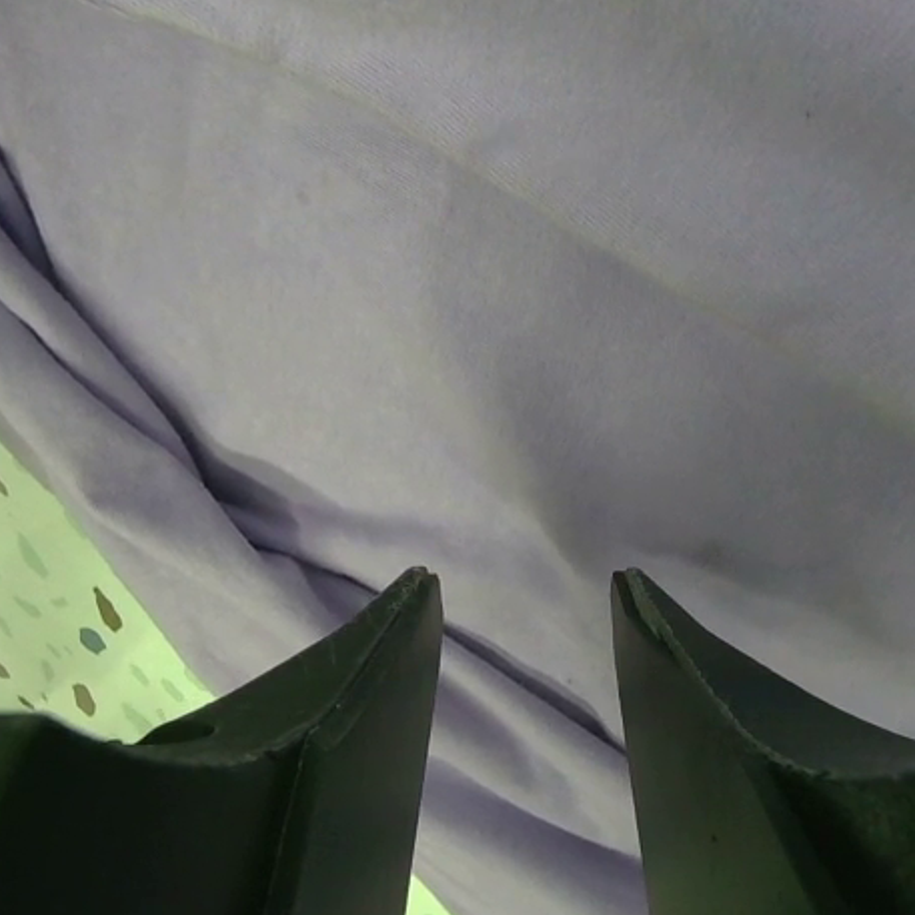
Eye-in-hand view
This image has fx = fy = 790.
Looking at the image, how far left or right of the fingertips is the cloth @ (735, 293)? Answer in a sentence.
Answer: The lateral shift required before the jaws line up with the cloth is 35mm to the right.
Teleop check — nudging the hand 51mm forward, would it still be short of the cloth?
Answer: No.
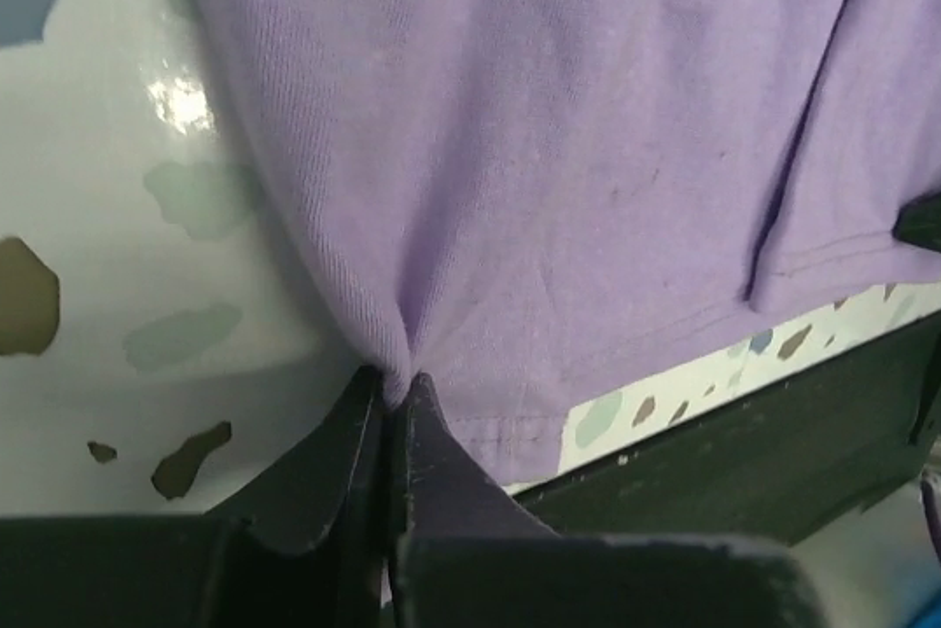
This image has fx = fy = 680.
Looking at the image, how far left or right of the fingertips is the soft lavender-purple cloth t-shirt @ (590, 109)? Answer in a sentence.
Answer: The lateral shift required before the jaws line up with the soft lavender-purple cloth t-shirt is 43mm to the right.
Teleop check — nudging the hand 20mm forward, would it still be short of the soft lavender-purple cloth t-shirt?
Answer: Yes.
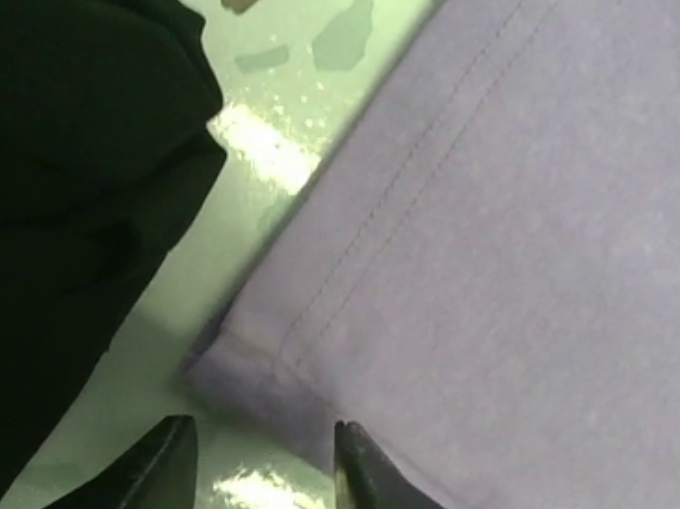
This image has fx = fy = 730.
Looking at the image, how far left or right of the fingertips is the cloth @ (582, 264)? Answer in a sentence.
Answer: The lateral shift required before the jaws line up with the cloth @ (582, 264) is 73mm to the right.
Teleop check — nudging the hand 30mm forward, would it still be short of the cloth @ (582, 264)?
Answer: Yes.
